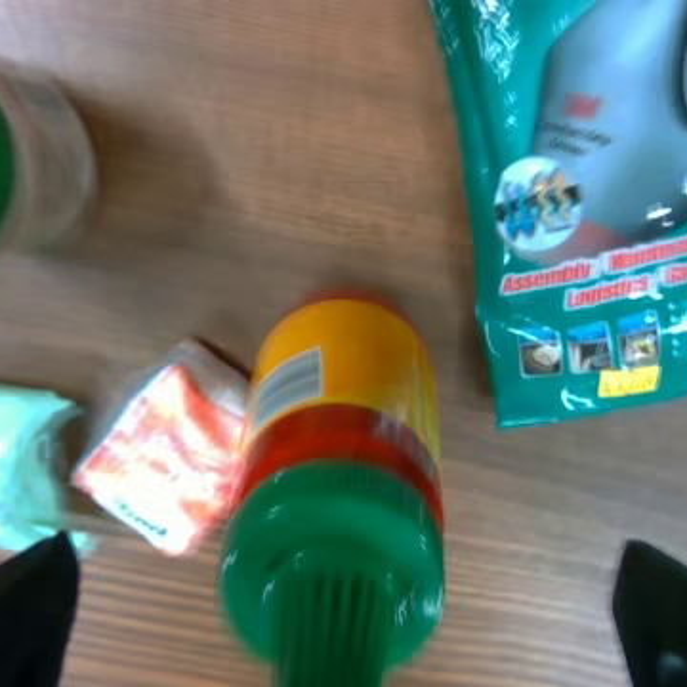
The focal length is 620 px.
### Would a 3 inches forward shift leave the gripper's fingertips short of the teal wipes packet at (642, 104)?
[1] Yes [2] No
[1] Yes

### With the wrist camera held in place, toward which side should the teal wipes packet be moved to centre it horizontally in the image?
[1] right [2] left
[2] left

